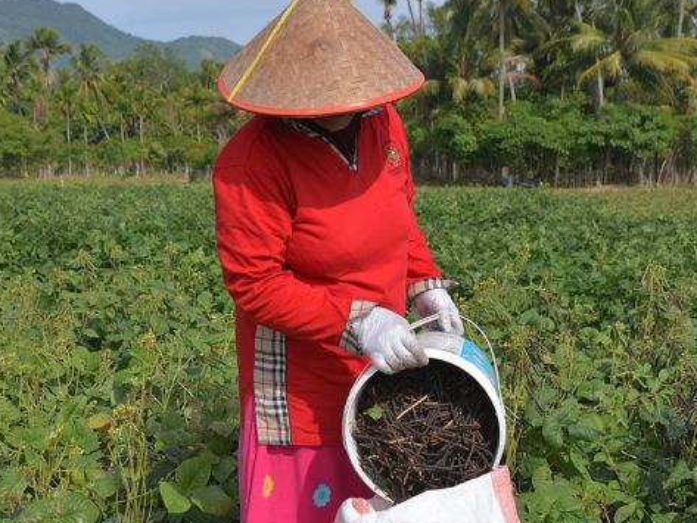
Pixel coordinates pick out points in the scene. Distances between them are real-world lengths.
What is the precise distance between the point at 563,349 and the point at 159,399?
5.18ft

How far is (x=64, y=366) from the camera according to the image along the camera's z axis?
3500mm

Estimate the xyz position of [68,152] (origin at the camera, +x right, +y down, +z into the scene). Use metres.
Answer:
(-17.08, -6.64, 51.41)

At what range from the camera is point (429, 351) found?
1716 mm

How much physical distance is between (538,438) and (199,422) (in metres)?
1.14

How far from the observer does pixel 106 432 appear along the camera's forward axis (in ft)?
10.0

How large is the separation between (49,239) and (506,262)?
4.98m

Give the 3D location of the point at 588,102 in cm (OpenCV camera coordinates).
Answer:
(999, -661, 3461)

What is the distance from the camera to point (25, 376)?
339 cm

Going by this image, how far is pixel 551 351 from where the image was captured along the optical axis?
3.51 meters

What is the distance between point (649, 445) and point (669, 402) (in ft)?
0.64

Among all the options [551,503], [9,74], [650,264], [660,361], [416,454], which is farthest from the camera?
[9,74]

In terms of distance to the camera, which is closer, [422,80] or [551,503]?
[422,80]

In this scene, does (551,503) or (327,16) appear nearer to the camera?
(327,16)

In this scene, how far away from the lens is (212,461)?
266cm

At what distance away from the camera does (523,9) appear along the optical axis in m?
34.9

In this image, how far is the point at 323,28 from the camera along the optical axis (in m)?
1.84

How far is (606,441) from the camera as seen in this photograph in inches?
104

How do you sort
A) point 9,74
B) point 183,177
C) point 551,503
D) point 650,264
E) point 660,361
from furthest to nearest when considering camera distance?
point 9,74 > point 183,177 > point 650,264 > point 660,361 > point 551,503

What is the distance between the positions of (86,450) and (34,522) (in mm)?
799

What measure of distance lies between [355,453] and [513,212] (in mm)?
10963

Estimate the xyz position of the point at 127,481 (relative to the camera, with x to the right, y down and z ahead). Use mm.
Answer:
(-682, 679, 2562)

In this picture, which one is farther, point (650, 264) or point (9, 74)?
point (9, 74)
